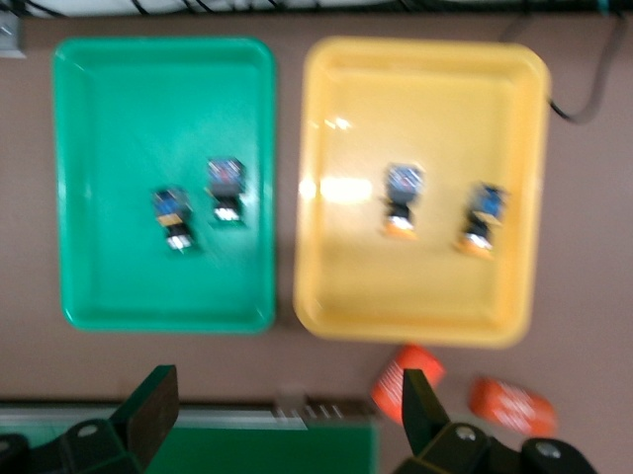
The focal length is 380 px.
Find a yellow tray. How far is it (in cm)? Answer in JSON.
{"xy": [426, 305], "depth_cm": 46.1}
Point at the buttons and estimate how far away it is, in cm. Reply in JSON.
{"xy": [173, 217], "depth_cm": 42.4}
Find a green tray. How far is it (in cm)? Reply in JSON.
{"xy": [120, 287], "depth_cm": 46.7}
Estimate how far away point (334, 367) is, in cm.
46.9
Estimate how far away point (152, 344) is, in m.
0.473
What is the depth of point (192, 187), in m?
0.458
